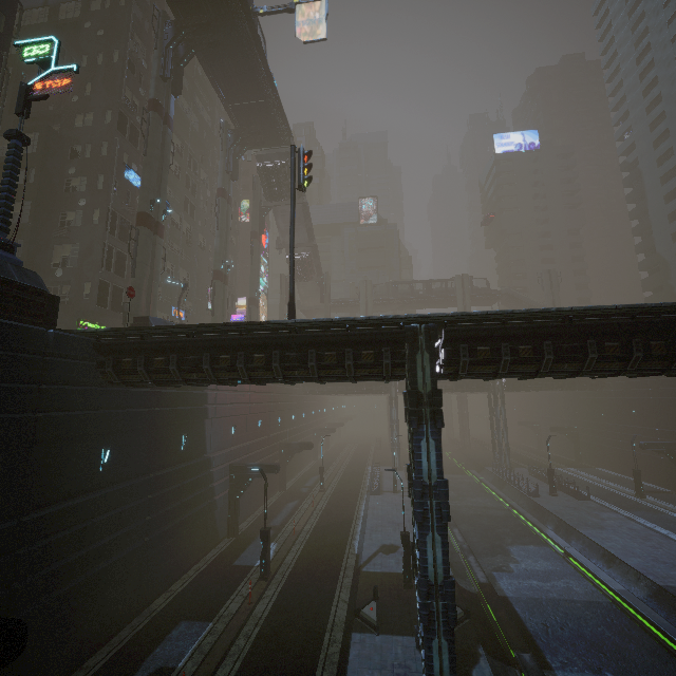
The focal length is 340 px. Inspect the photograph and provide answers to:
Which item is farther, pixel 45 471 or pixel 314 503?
pixel 314 503

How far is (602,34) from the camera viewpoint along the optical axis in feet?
202

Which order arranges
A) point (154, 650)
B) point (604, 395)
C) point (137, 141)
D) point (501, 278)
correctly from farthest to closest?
1. point (501, 278)
2. point (604, 395)
3. point (137, 141)
4. point (154, 650)

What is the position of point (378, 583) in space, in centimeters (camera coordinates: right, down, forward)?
(211, 1271, 1750)

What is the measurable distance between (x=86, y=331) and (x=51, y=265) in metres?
19.6

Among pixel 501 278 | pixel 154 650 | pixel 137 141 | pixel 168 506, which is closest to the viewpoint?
pixel 154 650

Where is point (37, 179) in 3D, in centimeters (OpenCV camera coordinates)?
(-2299, -1216, 2586)

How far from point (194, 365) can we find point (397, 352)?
7580mm

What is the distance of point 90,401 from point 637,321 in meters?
19.5

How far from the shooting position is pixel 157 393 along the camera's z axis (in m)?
17.1

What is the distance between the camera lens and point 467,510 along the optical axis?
31.9 metres

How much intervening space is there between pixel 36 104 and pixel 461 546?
169 ft

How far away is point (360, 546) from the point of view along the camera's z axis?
21.9 meters

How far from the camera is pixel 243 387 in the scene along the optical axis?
27.5m

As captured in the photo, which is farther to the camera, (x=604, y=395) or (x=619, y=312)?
(x=604, y=395)

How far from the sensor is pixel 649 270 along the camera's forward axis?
5366 cm

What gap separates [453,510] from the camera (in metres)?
31.9

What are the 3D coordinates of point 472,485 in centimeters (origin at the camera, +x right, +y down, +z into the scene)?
(1634, 1787, 4100)

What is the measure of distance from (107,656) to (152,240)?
2254cm

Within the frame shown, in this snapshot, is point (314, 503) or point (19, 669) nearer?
point (19, 669)

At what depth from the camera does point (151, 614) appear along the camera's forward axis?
15266mm

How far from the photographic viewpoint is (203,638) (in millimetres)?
13656

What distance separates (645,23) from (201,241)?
74.7 m
